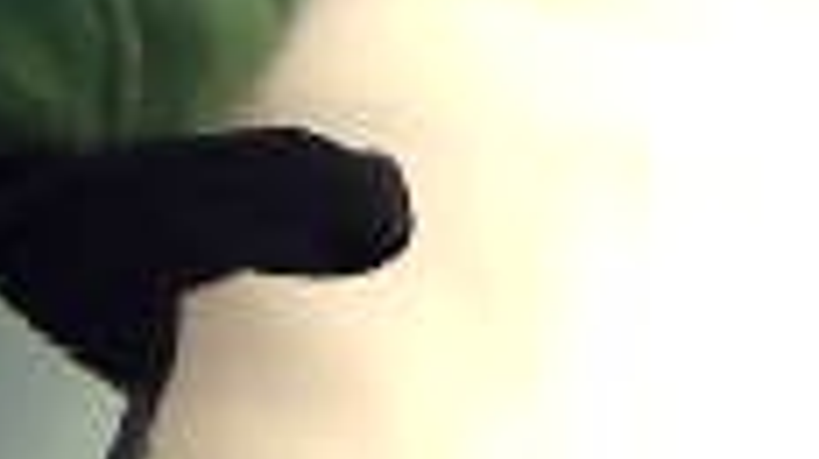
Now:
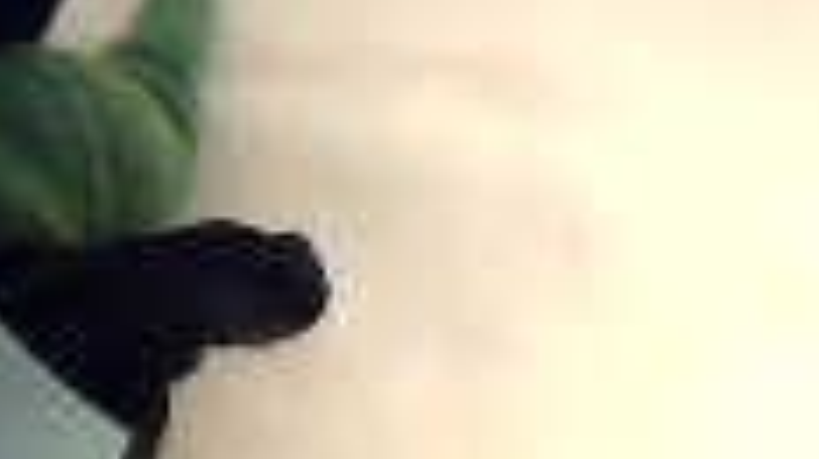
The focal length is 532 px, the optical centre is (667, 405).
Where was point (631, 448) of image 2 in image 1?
[711, 431]
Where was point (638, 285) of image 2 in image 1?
[712, 227]
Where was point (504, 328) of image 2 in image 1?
[548, 282]
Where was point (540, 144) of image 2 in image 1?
[583, 52]
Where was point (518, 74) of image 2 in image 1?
out of view
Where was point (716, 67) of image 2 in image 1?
out of view
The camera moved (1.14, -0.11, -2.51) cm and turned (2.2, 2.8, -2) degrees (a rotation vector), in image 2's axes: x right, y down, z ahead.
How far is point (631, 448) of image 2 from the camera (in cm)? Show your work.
Same point in image 1: (711, 431)
Lens distortion: small
With the camera's turn undone = (711, 431) rotated by (-2.2, -2.8, 2) degrees = (684, 452)
Shift in x = 684 - 631 = 53 px
Pixels from centre = 684 - 667 = 17 px
Depth = (focal length * move right - pixels from centre * move ahead) / shift = (532 * 1.14 - 17 * (-2.51)) / 53 = (606.48 - (-42.67)) / 53 = 649.15 / 53 = 12.2 cm
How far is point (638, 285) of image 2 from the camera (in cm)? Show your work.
Same point in image 1: (712, 227)
Lens distortion: small
With the camera's turn undone = (712, 227) rotated by (-2.2, -2.8, 2) degrees = (691, 251)
Shift in x = 691 - 638 = 53 px
Pixels from centre = 691 - 667 = 24 px
Depth = (focal length * move right - pixels from centre * move ahead) / shift = (532 * 1.14 - 24 * (-2.51)) / 53 = (606.48 - (-60.24)) / 53 = 666.72 / 53 = 12.6 cm
